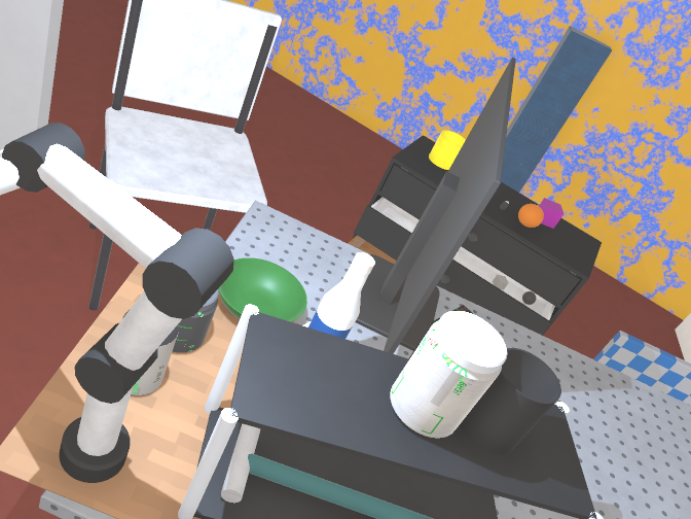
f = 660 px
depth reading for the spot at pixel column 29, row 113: 207.4 cm
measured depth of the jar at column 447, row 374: 70.4 cm
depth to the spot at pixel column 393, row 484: 94.1 cm
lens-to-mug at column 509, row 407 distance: 74.4 cm
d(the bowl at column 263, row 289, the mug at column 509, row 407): 53.5 cm
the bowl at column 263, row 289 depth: 115.2 cm
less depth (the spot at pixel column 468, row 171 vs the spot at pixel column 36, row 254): the spot at pixel column 468, row 171
